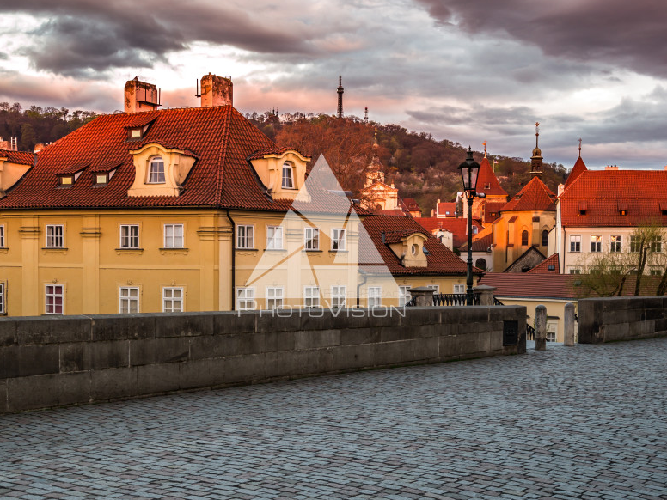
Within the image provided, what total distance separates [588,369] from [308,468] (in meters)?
7.61

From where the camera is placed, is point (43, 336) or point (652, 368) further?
point (652, 368)

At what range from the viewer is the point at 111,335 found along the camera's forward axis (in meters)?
8.91

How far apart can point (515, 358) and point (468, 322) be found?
1122mm

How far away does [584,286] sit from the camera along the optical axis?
56.1 metres

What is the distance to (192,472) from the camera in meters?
6.05

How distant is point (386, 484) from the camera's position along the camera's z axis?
586 cm

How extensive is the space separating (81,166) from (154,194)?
6.23 meters

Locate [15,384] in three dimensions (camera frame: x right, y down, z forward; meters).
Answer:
(-3.11, 1.31, 8.07)

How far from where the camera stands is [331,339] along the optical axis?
11361mm

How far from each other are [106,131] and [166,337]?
3659cm

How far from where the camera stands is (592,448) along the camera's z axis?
721cm

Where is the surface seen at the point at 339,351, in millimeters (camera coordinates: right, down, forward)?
(88, 1406, 11468)

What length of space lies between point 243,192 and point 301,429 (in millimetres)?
30382

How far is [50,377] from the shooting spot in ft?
27.4

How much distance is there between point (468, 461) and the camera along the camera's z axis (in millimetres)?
6587

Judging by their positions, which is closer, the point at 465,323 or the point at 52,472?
the point at 52,472

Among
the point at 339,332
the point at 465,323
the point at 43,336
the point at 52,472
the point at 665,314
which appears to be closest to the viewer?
the point at 52,472

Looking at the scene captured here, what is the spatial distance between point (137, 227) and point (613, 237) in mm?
55670

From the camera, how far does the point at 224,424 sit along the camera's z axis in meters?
7.86

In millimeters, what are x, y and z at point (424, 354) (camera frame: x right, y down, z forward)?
(1400, 1612, 12850)

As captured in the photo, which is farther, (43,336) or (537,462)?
(43,336)

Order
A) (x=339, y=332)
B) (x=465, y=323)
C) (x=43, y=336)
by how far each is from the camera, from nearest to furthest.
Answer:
(x=43, y=336) → (x=339, y=332) → (x=465, y=323)
